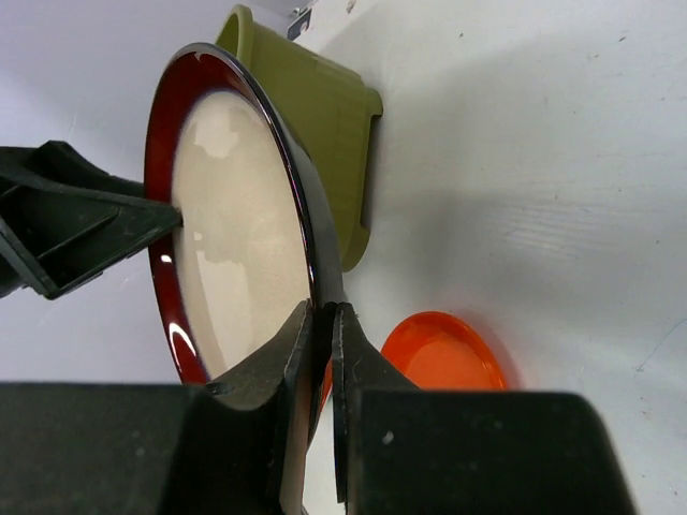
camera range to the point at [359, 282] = 18.4 inches
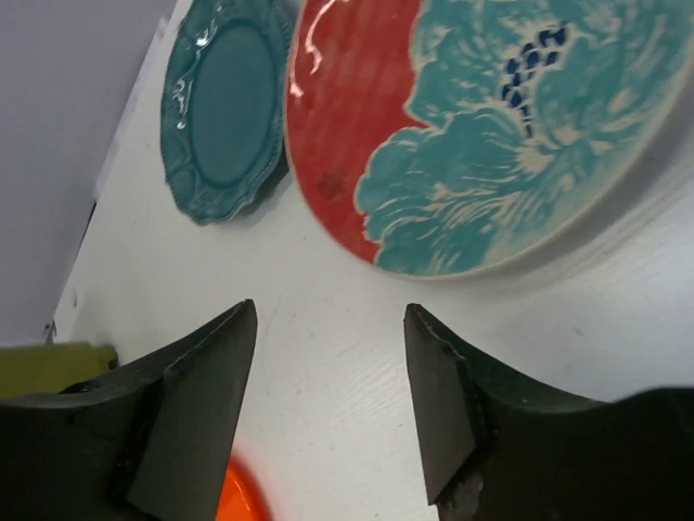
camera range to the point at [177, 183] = 15.8 inches
